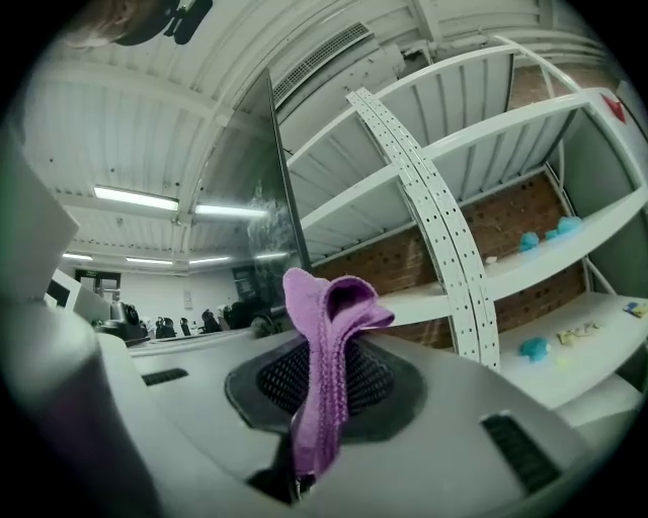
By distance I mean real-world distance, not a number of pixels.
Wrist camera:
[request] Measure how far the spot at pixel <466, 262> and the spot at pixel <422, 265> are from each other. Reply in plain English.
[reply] Measured in 3D, the distance from the spot at pixel <466, 262> to the spot at pixel <422, 265> is 714 millimetres.
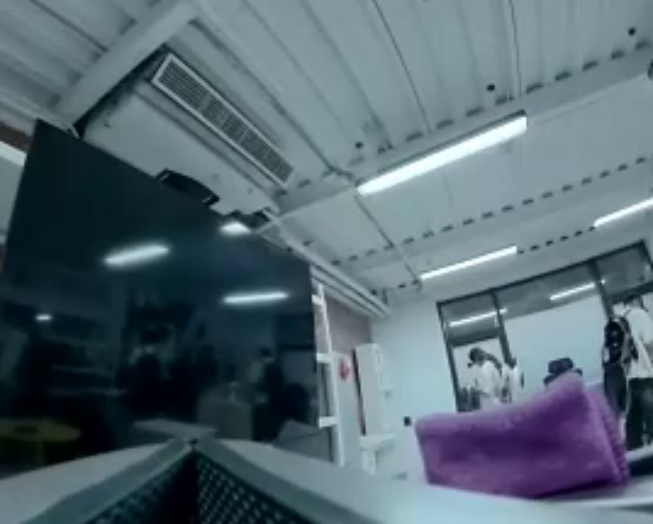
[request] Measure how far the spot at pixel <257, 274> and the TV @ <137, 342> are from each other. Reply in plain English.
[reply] Measured in 3D, the distance from the spot at pixel <257, 274> to the TV @ <137, 342> is 564 millimetres.
